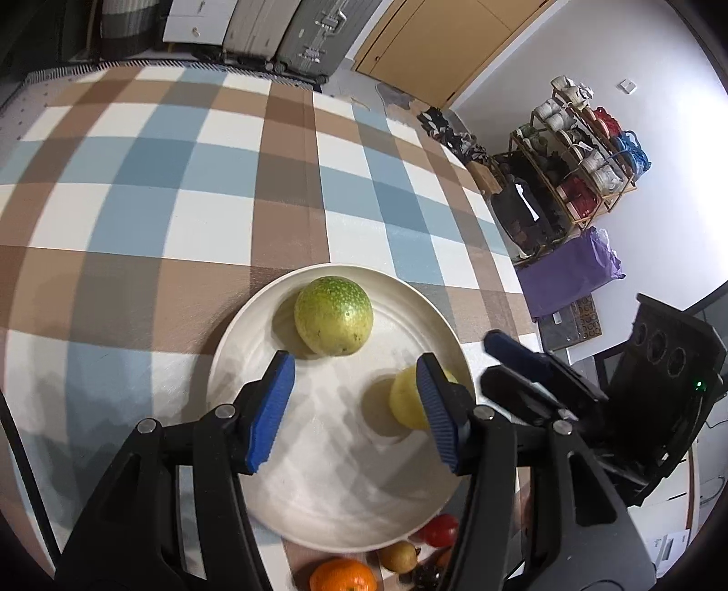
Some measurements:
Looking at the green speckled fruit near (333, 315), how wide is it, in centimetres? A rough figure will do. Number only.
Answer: 5
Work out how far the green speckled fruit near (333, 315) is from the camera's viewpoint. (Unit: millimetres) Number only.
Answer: 151
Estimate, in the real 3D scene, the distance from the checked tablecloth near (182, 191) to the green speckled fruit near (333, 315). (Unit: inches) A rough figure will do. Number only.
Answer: 6
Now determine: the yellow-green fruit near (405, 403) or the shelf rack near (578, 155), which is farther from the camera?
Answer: shelf rack
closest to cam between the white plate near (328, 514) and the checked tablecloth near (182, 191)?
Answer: white plate
